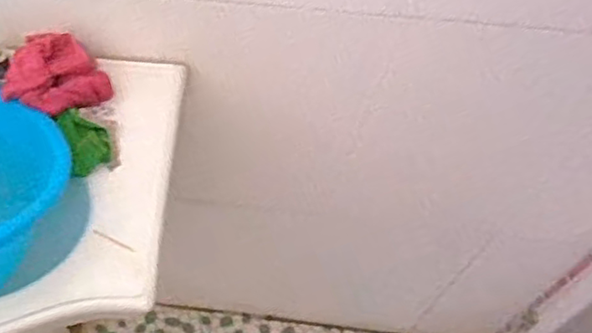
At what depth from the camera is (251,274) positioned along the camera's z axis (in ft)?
5.424

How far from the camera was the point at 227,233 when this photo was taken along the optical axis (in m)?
1.640

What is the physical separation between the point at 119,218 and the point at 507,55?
85.5cm

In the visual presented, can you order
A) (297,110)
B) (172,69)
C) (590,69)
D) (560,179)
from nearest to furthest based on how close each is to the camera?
(172,69), (590,69), (560,179), (297,110)

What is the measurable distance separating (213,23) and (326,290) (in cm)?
71.0

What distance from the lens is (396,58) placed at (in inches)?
55.98

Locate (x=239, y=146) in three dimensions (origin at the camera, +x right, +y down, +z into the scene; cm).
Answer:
(-14.7, -4.9, 157.3)

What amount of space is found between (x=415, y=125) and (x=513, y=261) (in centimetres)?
34.4

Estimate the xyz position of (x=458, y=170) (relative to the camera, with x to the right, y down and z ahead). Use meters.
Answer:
(0.320, 0.007, 1.480)

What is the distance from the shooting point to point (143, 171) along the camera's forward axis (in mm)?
770

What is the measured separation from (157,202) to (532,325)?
89.6cm

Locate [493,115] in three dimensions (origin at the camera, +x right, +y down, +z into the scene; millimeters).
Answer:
(361, -99, 1383)

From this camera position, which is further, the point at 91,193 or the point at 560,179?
the point at 560,179

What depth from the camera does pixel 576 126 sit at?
1290mm

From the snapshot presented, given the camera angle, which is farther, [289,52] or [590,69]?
[289,52]

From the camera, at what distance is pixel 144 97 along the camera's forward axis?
2.697ft

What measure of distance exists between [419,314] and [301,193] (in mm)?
379

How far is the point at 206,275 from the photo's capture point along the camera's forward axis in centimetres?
164.3

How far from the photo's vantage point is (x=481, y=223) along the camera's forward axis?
1.501 metres

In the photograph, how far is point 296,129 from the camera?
155.8cm

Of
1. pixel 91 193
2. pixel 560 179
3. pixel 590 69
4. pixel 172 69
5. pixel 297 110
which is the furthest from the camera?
pixel 297 110

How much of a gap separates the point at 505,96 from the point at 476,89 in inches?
2.15

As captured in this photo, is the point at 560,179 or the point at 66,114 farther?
the point at 560,179
